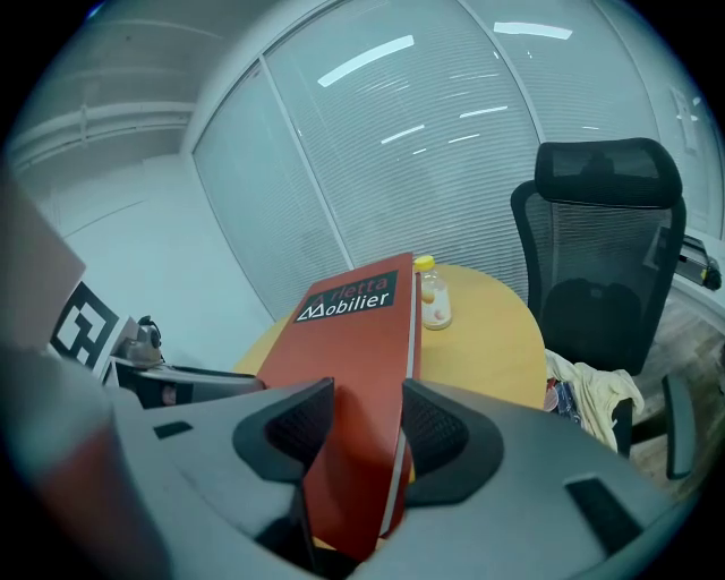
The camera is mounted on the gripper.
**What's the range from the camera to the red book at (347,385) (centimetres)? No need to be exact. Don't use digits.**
twelve centimetres

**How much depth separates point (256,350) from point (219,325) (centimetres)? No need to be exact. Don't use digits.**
fifty-nine centimetres

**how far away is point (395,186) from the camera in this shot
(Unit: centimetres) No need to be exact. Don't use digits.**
seventy centimetres

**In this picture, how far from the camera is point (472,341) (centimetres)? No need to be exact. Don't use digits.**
thirty centimetres

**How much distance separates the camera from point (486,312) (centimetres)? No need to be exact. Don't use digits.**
thirty-five centimetres

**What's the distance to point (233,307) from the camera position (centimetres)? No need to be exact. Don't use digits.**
one hundred thirty-four centimetres

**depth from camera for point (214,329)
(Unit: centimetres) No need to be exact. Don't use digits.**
one hundred nineteen centimetres

